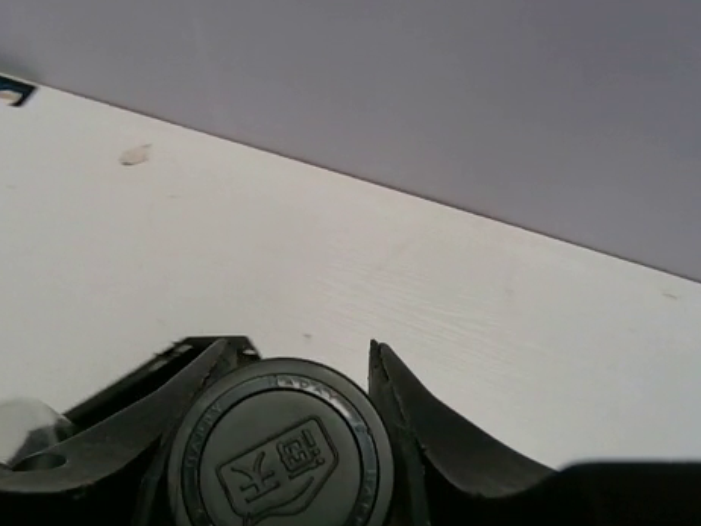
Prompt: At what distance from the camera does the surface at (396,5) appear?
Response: 40.9 centimetres.

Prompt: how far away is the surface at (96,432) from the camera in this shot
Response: 8.6 centimetres.

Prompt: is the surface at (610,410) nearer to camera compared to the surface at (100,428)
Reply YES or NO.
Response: NO.

